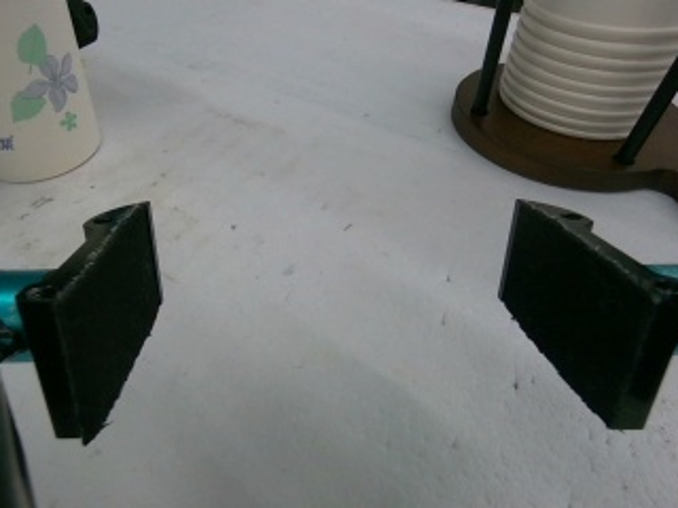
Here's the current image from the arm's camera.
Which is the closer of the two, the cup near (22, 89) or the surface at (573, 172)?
The cup near (22, 89) is closer.

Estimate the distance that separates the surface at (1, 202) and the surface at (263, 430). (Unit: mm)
Close to 150 mm.

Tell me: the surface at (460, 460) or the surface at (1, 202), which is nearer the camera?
That would be the surface at (460, 460).

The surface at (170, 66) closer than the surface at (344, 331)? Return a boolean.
False

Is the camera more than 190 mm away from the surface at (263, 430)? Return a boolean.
False

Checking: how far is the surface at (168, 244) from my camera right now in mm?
Somewhere near 169 mm.

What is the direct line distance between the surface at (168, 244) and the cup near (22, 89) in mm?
Roughly 80 mm.

